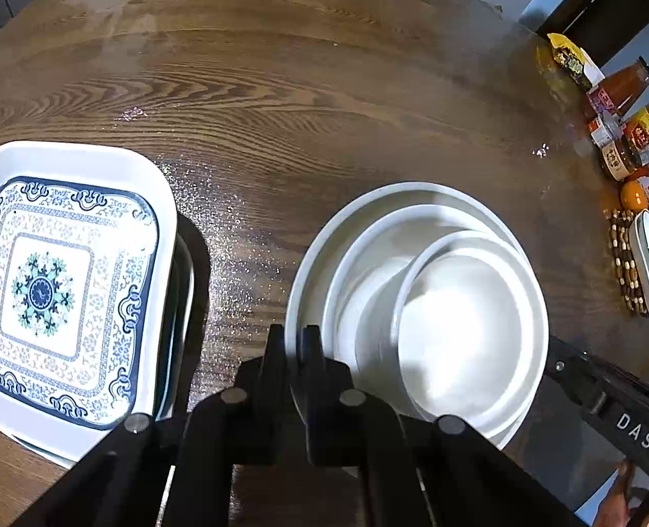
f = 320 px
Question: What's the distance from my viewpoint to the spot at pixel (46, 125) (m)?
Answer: About 0.152 m.

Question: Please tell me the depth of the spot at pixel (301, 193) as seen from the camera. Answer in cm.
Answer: The depth is 19.0 cm.

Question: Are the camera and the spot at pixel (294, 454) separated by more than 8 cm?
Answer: yep

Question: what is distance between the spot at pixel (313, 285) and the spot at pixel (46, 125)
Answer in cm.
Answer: I'd say 23.7 cm.

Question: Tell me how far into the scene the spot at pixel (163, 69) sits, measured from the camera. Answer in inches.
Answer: The depth is 7.4 in.

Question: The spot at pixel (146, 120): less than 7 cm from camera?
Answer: nope

